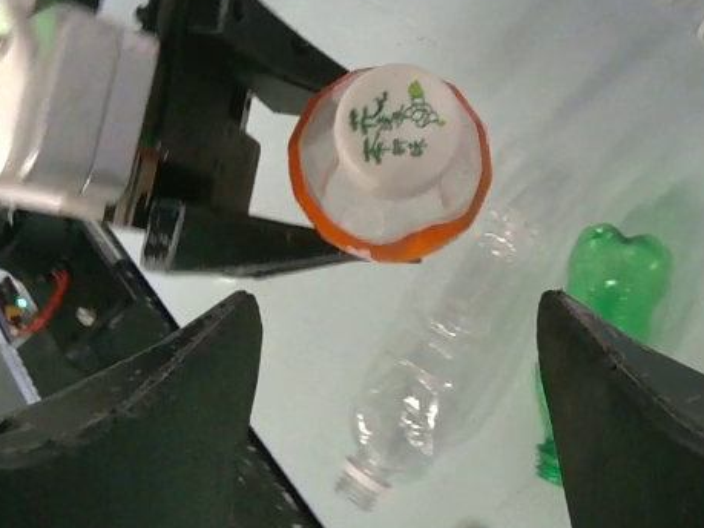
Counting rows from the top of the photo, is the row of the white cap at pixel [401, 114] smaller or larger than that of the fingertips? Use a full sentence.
The row number is smaller for the white cap at pixel [401, 114].
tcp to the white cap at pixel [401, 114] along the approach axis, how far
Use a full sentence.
The fingertips would come level with the white cap at pixel [401, 114] after a forward move of 3.2 centimetres.
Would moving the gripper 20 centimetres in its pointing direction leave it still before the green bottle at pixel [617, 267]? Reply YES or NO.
NO.
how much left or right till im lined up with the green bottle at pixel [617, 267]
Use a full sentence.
Laterally, the green bottle at pixel [617, 267] lies away from the gripper tips by 13.1 centimetres to the right.
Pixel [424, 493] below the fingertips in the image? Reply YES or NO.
YES.
